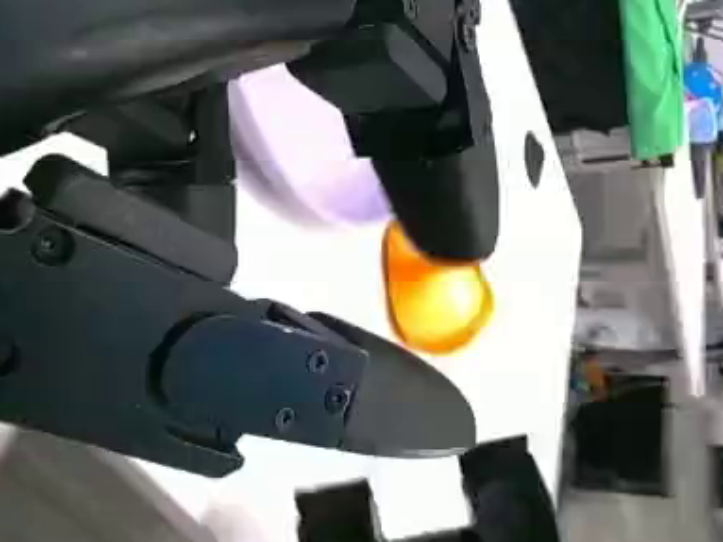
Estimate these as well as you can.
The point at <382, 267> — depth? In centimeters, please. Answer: It's 42.1 cm away.
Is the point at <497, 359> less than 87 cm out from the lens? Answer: yep
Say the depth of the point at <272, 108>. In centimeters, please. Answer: Estimated at 32.9 cm.
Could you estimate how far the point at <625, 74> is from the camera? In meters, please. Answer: I'd say 0.921 m.
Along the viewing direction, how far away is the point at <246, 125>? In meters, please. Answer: I'd estimate 0.296 m.
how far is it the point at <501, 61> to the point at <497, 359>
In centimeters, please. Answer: About 25.4 cm apart.
